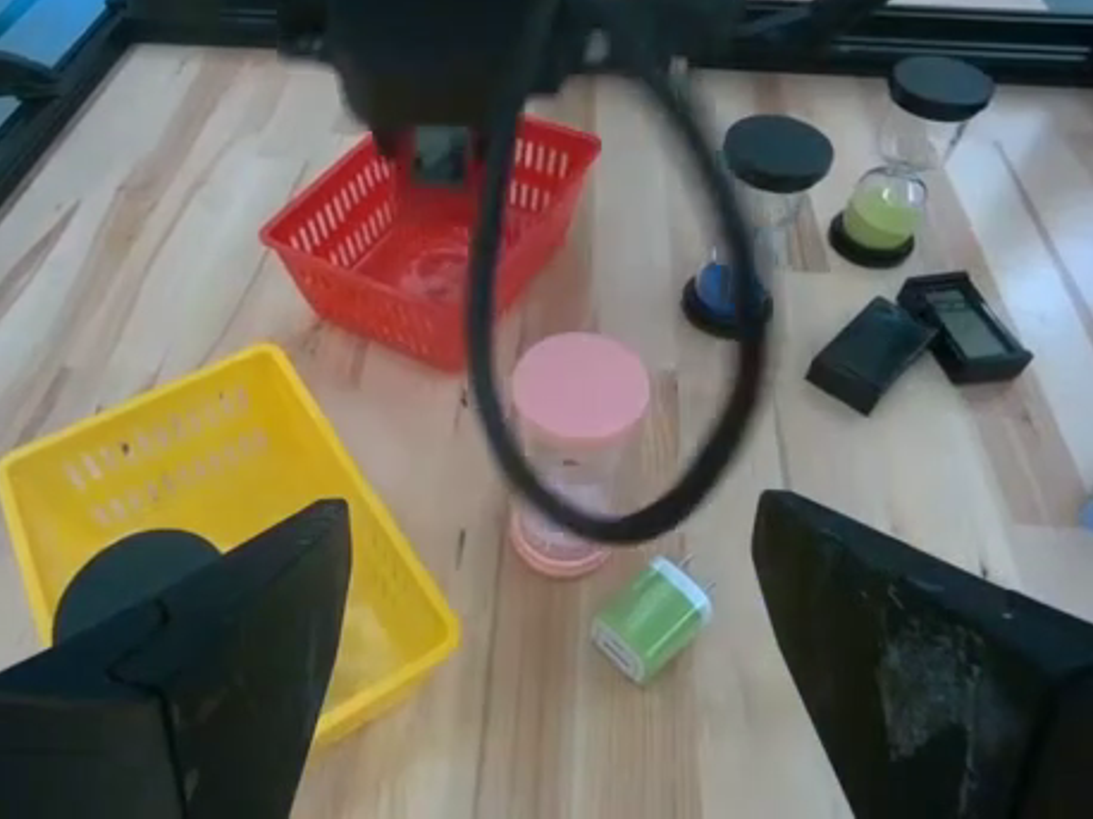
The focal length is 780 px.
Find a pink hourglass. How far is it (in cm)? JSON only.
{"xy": [576, 452], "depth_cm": 24.7}
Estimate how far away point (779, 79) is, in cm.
55.2
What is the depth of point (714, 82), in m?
0.550
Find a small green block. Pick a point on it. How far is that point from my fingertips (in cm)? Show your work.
Where the fingertips would meet: pixel (563, 532), depth ≈ 11.0 cm
Small green block: pixel (650, 617), depth ≈ 27.5 cm
Ahead = object depth - fingertip depth = 27.5 - 11.0 = 16.5 cm
Right of the fingertips ≈ 4.6 cm
Down from the fingertips ≈ 5.9 cm
Distance = √(ahead² + right² + down²) = √(16.5² + 4.6² + 5.9²) = 18.1 cm
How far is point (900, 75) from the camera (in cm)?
37.9
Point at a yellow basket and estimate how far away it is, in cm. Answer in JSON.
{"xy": [118, 478], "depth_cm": 31.0}
